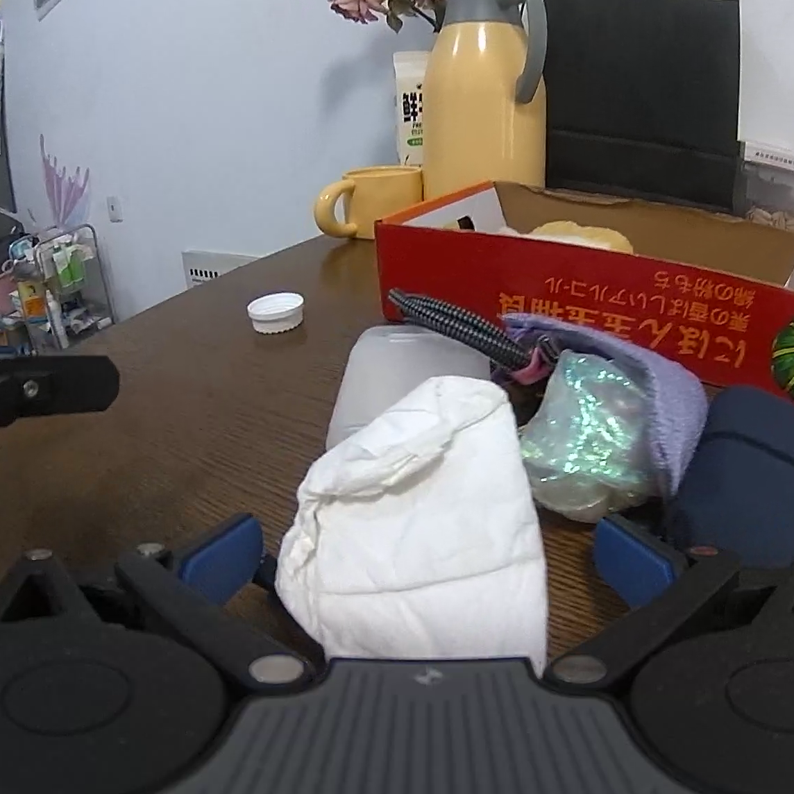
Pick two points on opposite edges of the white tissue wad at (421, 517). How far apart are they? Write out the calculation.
Real size ≈ 6.6 cm
Opposite edges: (298, 509), (539, 526)
Size in the image = √((539 - 298)² + (526 - 509)²) = 242 px
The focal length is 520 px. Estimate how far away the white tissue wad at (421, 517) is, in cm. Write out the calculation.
Distance from the camera = focal length · real size / size in the image = 520 · 6.6 / 242 = 14.2 cm
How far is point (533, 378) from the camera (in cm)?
22.2
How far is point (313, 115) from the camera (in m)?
0.86
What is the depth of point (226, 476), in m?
0.22
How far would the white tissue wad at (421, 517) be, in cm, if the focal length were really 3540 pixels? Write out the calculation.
Distance from the camera = focal length · real size / size in the image = 3540 · 6.6 / 242 = 96.5 cm
